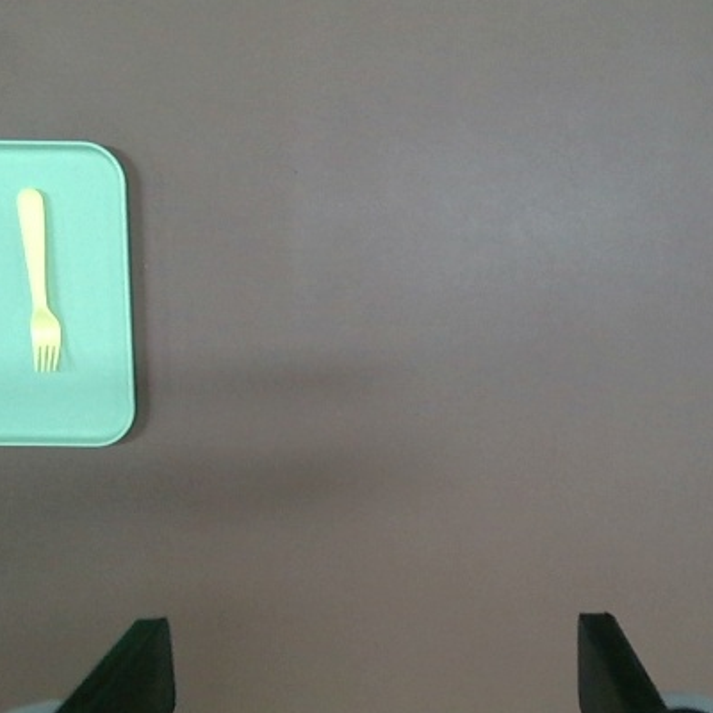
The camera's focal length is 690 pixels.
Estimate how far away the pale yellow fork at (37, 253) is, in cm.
59.9
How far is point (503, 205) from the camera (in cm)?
60.6
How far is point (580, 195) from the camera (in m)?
0.606
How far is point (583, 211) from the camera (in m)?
0.608
